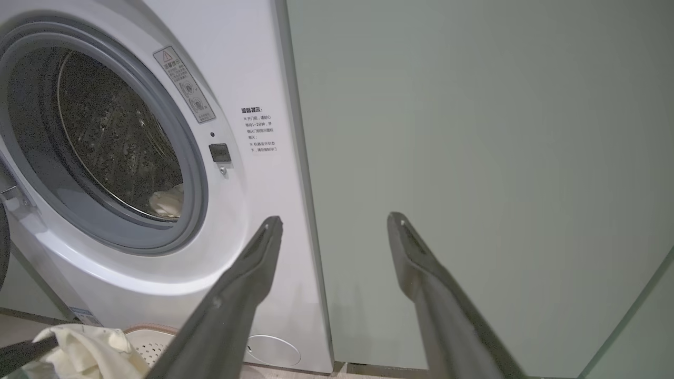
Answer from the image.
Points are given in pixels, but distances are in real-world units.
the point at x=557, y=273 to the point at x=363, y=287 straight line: 24.0 centimetres
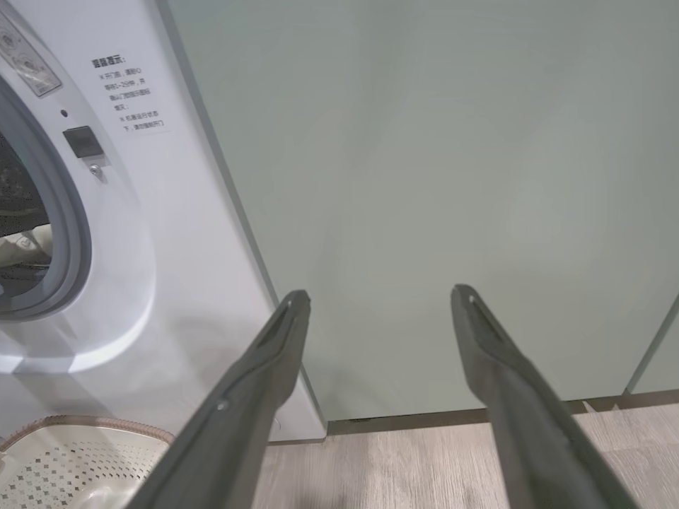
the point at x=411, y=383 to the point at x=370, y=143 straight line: 29.5 centimetres
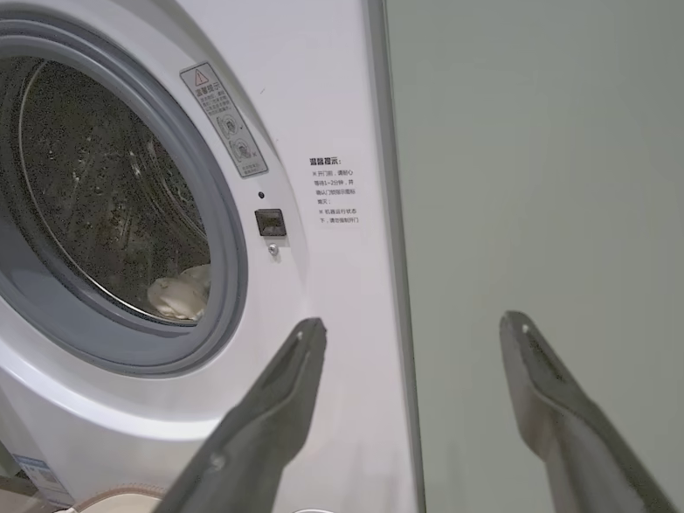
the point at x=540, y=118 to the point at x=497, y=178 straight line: 4.2 centimetres
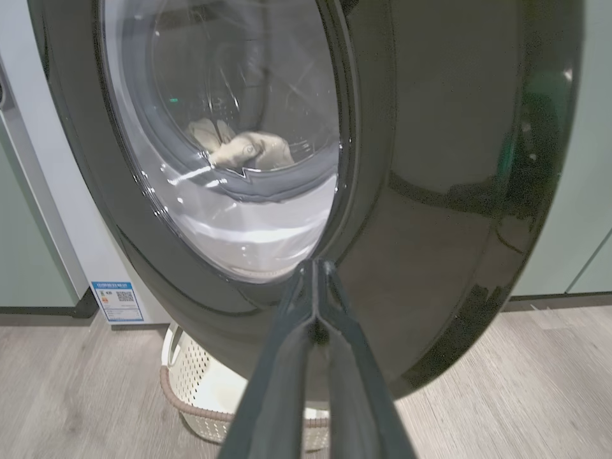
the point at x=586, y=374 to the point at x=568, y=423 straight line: 15.4 centimetres
